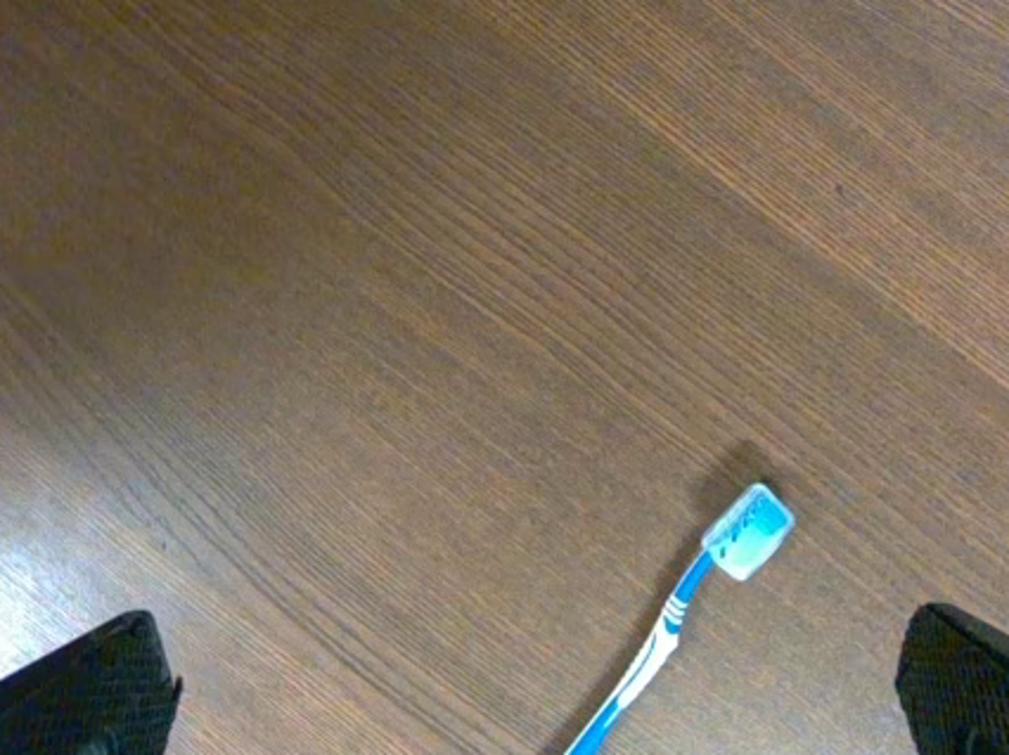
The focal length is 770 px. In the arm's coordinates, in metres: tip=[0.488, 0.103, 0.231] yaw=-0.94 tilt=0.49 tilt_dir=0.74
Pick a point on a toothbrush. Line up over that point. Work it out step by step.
Toothbrush: pixel (740, 543)
Going straight down, the gripper lands at: (575, 473)
Error right in the picture ~ 0.069 m
Error up in the picture ~ -0.026 m
Picture right, in the arm's axes = (cos(yaw), sin(yaw)) = (cos(-0.94), sin(-0.94)) = (0.590, -0.808)
Picture up, in the arm's axes = (-sin(yaw), cos(yaw)) = (0.808, 0.590)
Move = error right * picture right + error up * picture up = 0.069 * (0.590, -0.808) + (-0.026) * (0.808, 0.590) = (0.020, -0.071) m
Goal = tip + move = (0.488, 0.103) + (0.020, -0.071) = (0.508, 0.032) m
Length of the move = sqrt(0.020**2 + (-0.071)**2) = 0.074 m
Lined up before moving (within 0.02 m)? 0.074 >= 0.02, so no
